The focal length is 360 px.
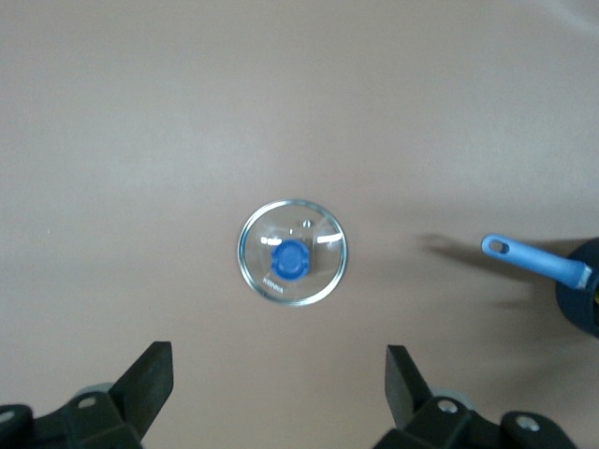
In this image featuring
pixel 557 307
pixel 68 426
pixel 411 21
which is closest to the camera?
pixel 68 426

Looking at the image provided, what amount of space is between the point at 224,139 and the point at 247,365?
37.3cm

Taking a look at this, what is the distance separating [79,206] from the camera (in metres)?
0.586

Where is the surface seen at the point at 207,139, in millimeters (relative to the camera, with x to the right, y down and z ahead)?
(-149, -139, 567)

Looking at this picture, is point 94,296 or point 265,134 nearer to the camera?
point 265,134

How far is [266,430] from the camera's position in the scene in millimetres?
624

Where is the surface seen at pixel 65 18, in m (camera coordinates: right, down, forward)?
(-0.363, -0.322, 0.551)

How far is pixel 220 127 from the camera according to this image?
1.851 feet

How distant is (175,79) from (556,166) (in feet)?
1.981

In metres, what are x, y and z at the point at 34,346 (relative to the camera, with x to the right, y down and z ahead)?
(-0.461, 0.203, 0.618)

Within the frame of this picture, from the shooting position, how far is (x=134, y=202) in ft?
1.911

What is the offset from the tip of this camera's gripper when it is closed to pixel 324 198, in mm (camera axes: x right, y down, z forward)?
(45, -109, 409)

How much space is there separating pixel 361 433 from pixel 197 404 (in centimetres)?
28.6

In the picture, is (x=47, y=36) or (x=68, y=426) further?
(x=47, y=36)

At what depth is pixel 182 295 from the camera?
599 mm

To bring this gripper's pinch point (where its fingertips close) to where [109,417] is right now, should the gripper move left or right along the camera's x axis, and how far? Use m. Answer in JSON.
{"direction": "left", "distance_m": 0.042}

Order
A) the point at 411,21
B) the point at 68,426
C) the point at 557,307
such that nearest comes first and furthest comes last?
the point at 68,426 → the point at 411,21 → the point at 557,307

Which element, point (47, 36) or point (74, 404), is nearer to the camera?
point (74, 404)

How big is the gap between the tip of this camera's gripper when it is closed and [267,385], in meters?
0.497

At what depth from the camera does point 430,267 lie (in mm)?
581

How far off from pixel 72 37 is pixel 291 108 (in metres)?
0.355

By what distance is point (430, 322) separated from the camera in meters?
0.592

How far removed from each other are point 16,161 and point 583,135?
0.892 meters

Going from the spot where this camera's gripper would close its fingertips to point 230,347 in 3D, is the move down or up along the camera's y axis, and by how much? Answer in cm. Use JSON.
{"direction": "down", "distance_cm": 13.8}

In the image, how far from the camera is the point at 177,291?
599 millimetres

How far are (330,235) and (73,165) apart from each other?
0.428 m

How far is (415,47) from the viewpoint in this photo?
0.541 meters
